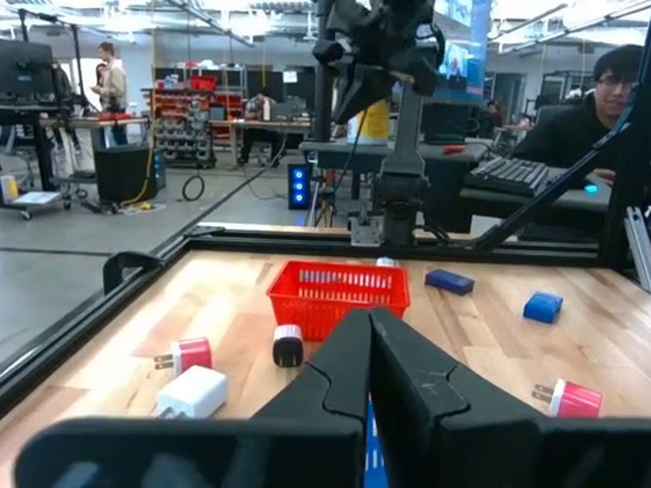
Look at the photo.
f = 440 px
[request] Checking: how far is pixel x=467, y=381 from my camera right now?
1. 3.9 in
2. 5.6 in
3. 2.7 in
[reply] 3.
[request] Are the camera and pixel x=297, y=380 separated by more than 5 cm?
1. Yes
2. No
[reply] 1.
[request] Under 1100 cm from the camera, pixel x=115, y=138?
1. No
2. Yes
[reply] 2.
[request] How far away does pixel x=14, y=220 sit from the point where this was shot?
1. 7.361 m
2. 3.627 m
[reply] 2.
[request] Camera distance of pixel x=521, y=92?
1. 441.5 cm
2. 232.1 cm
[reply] 1.
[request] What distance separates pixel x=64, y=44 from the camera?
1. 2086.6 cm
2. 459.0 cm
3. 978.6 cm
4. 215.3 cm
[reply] 2.
